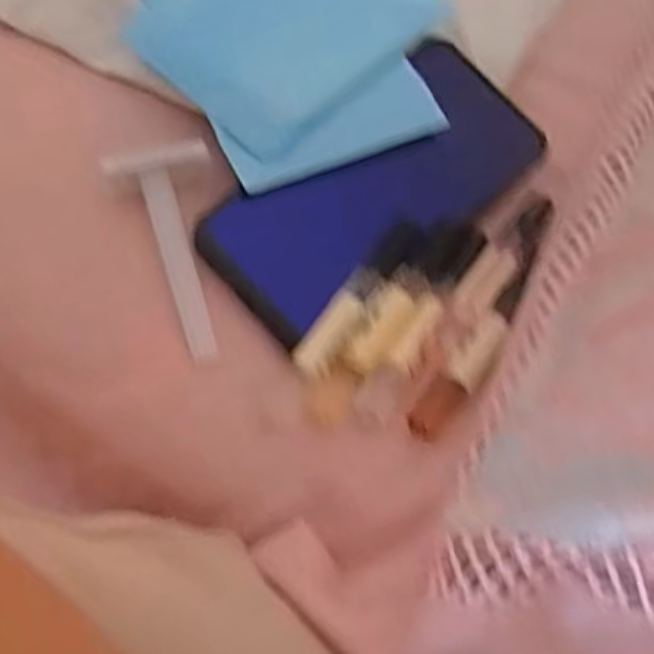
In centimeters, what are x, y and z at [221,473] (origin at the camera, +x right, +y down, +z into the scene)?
(-4.1, 5.6, 31.9)

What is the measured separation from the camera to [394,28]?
39.2cm

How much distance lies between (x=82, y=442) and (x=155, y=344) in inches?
1.98

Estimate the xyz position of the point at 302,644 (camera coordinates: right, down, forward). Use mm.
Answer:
(-8, 102, 268)

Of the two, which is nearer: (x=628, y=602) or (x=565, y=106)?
(x=628, y=602)

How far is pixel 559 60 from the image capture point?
1.411ft

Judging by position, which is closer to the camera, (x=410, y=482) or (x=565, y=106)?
(x=410, y=482)

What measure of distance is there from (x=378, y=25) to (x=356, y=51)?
2.0cm

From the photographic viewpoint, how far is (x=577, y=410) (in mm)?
274

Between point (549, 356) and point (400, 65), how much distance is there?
0.528 feet

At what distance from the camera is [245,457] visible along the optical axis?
1.051 feet

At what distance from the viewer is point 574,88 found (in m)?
0.420

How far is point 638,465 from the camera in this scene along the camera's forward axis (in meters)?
0.252

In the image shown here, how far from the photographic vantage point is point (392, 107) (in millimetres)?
373

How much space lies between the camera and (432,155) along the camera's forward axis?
15.30 inches

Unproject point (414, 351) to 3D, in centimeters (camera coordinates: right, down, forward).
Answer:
(3.5, 1.0, 34.4)

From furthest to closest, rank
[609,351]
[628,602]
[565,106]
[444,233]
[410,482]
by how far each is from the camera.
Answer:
[565,106], [444,233], [410,482], [609,351], [628,602]

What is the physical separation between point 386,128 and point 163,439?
16.6 cm

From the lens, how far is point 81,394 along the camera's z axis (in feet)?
1.083

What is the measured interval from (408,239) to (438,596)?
15.4cm

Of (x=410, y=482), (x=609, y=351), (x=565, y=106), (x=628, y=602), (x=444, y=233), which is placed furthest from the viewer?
(x=565, y=106)

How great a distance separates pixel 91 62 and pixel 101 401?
6.59 inches

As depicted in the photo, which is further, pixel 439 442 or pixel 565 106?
pixel 565 106
